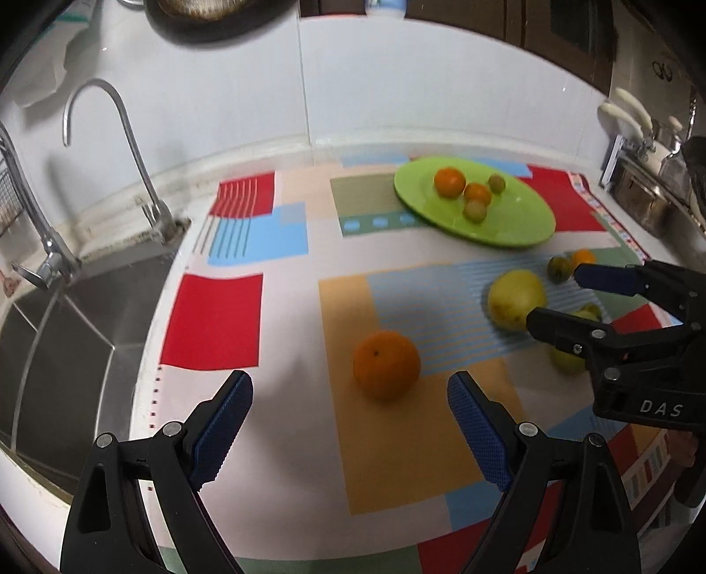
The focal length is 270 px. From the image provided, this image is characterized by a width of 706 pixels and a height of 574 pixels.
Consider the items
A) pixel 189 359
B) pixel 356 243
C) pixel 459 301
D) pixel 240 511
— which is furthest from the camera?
pixel 356 243

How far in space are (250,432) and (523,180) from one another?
0.508m

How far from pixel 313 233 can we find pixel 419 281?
121mm

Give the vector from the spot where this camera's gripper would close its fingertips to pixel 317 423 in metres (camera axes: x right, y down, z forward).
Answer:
(-0.020, 0.042, 0.025)

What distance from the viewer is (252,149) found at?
0.341m

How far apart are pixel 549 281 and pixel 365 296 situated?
0.636ft

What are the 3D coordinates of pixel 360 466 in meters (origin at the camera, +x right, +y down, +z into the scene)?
(0.006, 0.098, 0.137)

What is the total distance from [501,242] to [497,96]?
310 millimetres

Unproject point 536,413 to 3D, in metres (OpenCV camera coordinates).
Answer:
(0.132, 0.081, 0.146)

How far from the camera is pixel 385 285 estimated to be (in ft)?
0.744

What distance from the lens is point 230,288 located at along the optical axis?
229mm

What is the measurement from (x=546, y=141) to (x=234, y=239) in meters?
0.591

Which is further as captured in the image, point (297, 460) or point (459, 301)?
point (459, 301)

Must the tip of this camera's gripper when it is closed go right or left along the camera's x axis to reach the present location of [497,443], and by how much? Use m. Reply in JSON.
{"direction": "right", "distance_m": 0.044}

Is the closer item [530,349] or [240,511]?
[240,511]

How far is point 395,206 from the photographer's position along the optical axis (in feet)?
0.997

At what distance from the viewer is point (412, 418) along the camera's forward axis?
155mm

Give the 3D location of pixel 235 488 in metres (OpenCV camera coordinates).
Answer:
(-0.070, 0.115, 0.125)

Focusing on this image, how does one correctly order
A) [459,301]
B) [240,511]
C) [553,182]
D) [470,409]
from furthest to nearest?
[553,182] → [459,301] → [240,511] → [470,409]

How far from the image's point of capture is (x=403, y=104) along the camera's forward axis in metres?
0.323

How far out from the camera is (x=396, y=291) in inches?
8.75

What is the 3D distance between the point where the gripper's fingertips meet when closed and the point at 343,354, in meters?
0.056

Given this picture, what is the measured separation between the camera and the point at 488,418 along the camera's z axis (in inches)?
2.87

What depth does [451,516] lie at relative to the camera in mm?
112

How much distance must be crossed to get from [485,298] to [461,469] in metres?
0.141

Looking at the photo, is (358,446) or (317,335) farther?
(317,335)

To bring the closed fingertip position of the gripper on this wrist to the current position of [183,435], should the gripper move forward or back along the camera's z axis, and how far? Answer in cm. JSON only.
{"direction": "back", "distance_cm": 6.7}
